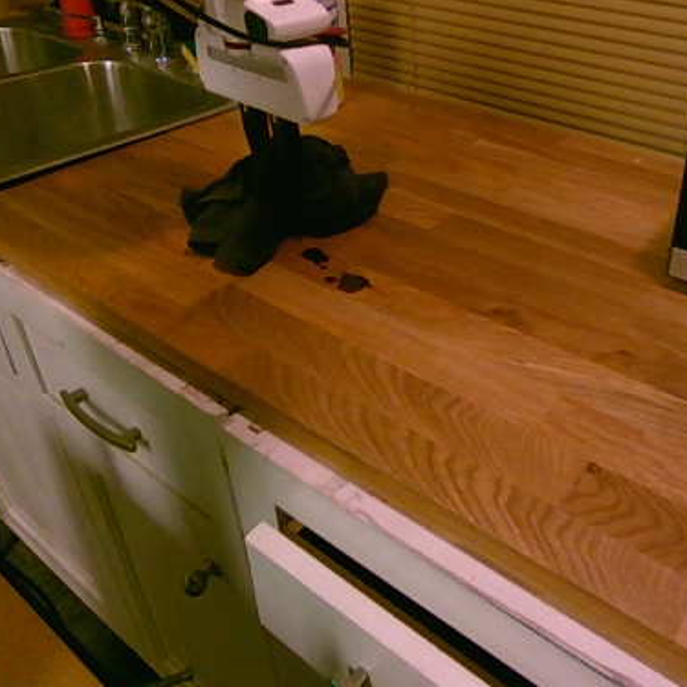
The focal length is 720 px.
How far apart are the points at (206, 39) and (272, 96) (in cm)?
11.7
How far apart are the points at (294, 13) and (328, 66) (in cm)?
5.4
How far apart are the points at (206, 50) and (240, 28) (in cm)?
12.0
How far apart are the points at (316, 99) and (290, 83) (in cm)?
2.9
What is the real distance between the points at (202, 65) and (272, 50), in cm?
16.2
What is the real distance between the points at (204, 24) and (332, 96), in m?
0.18
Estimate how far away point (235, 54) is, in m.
0.72
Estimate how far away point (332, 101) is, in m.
0.67
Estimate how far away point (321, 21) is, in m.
0.65
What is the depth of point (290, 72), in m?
0.65
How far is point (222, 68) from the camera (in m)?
0.74
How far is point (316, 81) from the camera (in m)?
0.66
